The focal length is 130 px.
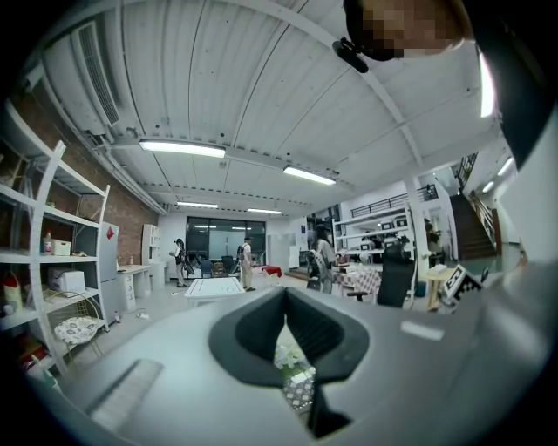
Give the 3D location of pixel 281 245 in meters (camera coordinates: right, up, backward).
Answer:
(-0.048, -0.931, -5.355)

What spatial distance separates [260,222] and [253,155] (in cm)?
339.8

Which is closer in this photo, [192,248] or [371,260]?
[371,260]

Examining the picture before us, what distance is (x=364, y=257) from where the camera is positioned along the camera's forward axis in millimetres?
1882

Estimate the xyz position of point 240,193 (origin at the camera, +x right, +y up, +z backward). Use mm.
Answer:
(-1286, 884, -3863)

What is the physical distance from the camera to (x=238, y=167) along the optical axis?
2.571m

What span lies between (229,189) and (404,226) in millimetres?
4337

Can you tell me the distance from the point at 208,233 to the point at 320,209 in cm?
446.4

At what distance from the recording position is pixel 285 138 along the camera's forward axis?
74.28 inches

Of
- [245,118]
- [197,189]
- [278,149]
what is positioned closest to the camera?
[245,118]

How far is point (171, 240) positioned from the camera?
158.23 inches

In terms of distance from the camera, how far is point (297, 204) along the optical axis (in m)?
4.824

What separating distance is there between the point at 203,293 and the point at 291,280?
3.687 meters

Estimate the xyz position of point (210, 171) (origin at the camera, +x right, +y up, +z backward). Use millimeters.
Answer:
(-1574, 1134, -2573)

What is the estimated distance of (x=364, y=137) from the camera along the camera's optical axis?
1.748 metres

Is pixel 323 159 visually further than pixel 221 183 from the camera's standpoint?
No

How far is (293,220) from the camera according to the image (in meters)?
5.589

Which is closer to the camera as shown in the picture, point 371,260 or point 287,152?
point 287,152

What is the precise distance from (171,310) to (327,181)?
159.50 inches

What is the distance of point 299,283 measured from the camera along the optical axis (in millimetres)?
3983

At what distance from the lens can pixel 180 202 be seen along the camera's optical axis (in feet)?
10.443

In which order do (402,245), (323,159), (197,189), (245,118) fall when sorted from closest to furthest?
(402,245) → (245,118) → (323,159) → (197,189)

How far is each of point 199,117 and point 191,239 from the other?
14.527ft
